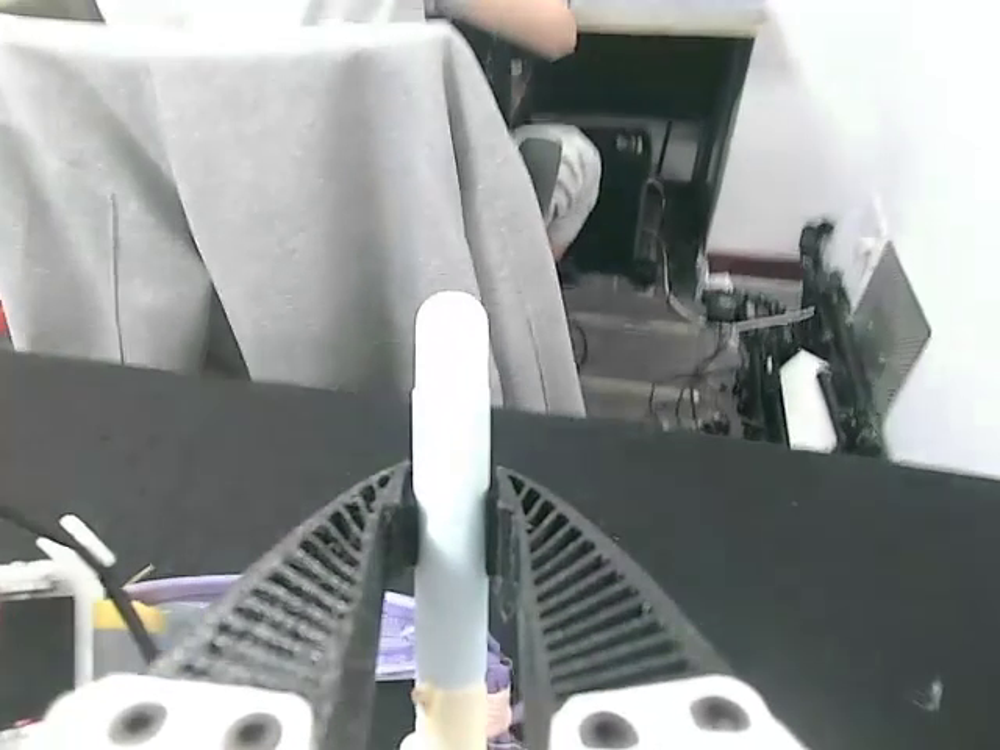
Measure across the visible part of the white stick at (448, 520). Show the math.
Physical span: about 1.2 cm
Endpoints: (419, 520), (485, 520)
Span in the image = 485 - 419 = 66 px
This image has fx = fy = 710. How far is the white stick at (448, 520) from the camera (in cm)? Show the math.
Distance from the camera = focal length * physical span / span in the image = 710 * 1.2 / 66 = 12.9 cm
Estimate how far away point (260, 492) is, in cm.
50.6
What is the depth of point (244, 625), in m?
0.090
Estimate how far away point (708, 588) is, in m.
0.430
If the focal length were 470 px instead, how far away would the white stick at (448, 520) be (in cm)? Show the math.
Distance from the camera = focal length * physical span / span in the image = 470 * 1.2 / 66 = 8.5 cm
